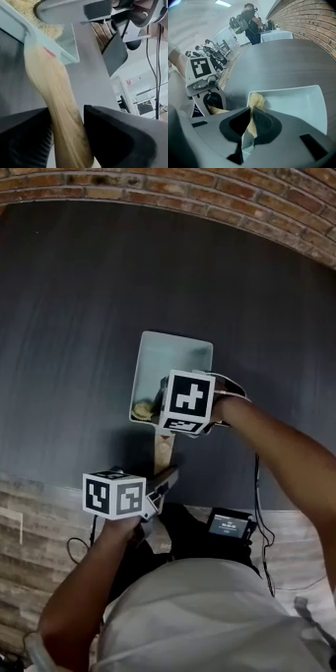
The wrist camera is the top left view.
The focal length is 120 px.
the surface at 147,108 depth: 2.8 meters
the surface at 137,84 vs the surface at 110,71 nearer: the surface at 110,71
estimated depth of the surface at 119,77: 1.5 meters
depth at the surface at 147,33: 0.2 meters
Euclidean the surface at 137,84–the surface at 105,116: 1.9 meters
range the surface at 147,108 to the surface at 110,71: 2.2 meters
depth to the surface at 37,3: 0.1 meters
